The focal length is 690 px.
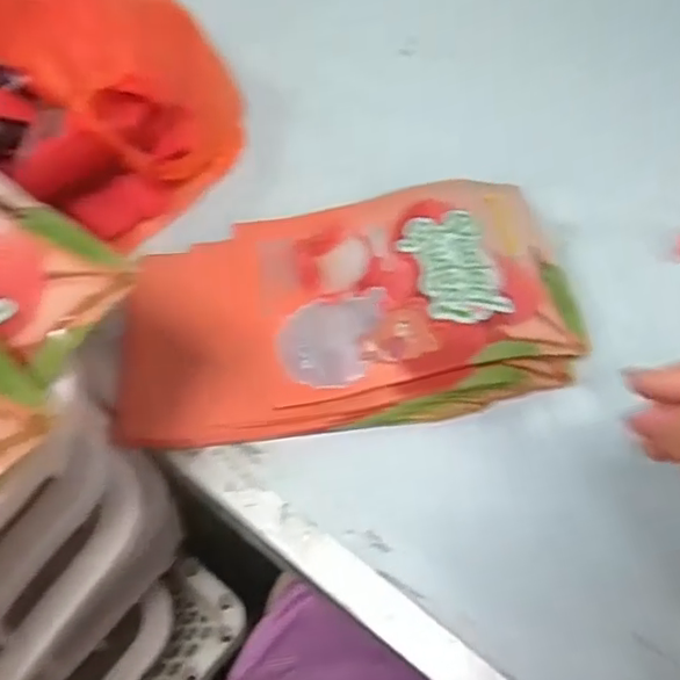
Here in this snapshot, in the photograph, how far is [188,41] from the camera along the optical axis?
57.0 centimetres

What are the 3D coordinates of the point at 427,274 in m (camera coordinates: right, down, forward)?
(0.060, -0.045, 0.475)

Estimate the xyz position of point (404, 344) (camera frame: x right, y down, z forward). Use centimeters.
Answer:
(4.2, 0.3, 44.7)

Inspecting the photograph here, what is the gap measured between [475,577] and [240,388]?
7.25 inches

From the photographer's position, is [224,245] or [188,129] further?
[188,129]

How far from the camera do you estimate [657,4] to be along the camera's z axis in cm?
72.9

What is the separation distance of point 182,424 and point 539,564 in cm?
22.9

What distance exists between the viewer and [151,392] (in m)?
0.440

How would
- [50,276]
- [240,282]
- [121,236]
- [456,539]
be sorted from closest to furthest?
1. [50,276]
2. [456,539]
3. [240,282]
4. [121,236]

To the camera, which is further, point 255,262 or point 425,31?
point 425,31

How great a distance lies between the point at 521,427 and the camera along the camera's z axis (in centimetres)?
44.3

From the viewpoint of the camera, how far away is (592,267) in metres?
0.527

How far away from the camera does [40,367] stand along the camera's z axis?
293 mm

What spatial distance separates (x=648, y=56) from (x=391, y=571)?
55.8 centimetres

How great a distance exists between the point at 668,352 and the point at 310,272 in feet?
0.820

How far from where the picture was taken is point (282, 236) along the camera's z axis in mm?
507

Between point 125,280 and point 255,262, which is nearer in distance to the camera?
point 125,280

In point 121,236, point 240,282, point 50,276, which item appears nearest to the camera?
point 50,276

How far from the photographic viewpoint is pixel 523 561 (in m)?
0.398

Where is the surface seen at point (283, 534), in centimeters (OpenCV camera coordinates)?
(-3.4, 11.6, 41.1)

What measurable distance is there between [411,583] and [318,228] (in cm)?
25.7

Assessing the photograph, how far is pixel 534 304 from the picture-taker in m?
0.467

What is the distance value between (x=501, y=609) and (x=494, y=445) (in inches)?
3.90
